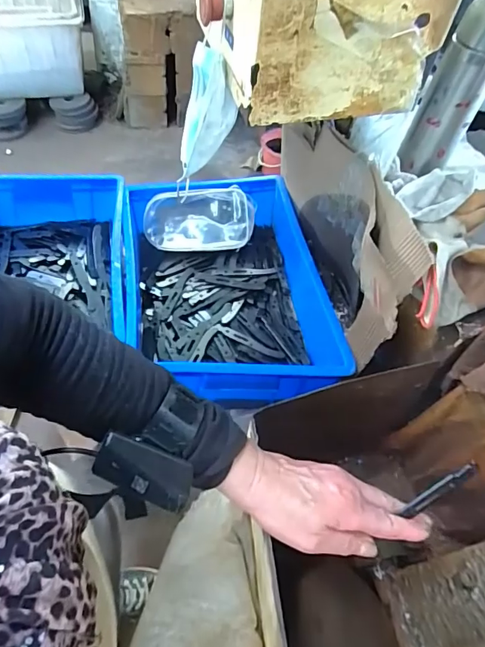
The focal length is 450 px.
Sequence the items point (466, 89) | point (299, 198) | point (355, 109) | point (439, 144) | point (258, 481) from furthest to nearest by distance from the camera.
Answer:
point (299, 198)
point (439, 144)
point (466, 89)
point (355, 109)
point (258, 481)

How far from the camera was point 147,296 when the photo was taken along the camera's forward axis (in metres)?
0.761

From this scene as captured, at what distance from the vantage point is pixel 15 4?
5.472ft

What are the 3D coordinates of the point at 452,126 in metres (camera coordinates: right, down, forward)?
(0.265, -0.252, 0.569)

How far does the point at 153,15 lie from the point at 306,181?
1.366 m

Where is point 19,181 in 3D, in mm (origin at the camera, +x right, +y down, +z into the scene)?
(-403, -258, 757)

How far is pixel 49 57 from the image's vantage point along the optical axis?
5.696 feet

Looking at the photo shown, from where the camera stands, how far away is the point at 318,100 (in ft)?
1.508

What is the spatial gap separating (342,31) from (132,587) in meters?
1.143

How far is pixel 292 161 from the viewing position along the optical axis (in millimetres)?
704

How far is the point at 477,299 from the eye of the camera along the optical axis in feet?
1.661

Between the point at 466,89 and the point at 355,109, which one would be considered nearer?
the point at 355,109

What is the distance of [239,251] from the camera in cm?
83.3

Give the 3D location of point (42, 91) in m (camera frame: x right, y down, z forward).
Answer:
(-0.903, -1.050, 1.853)

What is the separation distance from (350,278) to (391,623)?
43.3cm

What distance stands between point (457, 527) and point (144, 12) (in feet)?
6.062

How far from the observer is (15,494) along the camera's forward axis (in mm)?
214

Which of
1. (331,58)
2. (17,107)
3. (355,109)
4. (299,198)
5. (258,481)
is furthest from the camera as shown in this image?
(17,107)

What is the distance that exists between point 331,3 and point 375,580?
0.587 metres

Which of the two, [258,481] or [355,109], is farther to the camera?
[355,109]

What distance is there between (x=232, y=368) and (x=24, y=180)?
0.518m

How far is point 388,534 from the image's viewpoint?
0.397 metres

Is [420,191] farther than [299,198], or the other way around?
[299,198]
